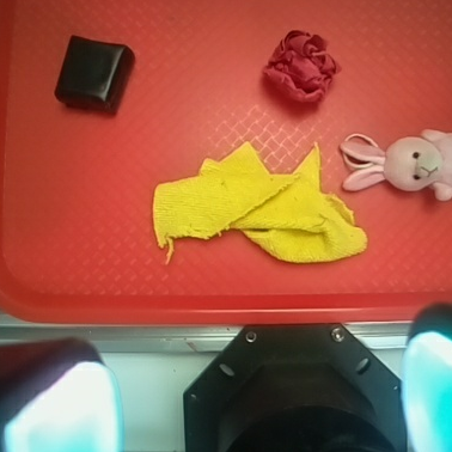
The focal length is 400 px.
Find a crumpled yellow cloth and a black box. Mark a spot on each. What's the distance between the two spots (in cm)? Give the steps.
Crumpled yellow cloth: pixel (257, 209), depth ≈ 26.6 cm
Black box: pixel (93, 73), depth ≈ 26.4 cm
Gap in the image plane ≈ 14.6 cm
Depth gap = 26.6 − 26.4 = 0.2 cm
Total distance = √(gap in the image plane² + depth gap²) = √(14.6² + 0.2²) = 14.6 cm
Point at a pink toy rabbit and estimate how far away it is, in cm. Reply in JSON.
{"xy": [427, 164], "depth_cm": 26.1}
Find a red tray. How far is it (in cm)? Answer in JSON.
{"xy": [261, 291], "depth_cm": 28.0}
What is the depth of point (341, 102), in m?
0.288
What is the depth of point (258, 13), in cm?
29.1
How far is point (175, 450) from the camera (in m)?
0.275
